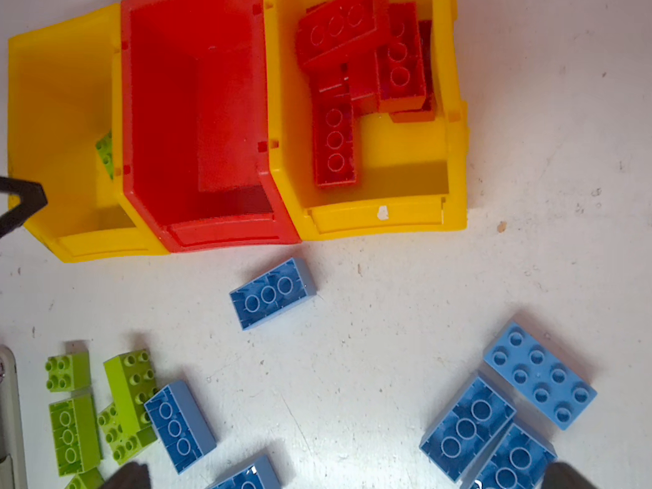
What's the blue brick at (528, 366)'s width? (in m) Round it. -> 0.03 m
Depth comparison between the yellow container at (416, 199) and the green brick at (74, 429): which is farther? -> the green brick
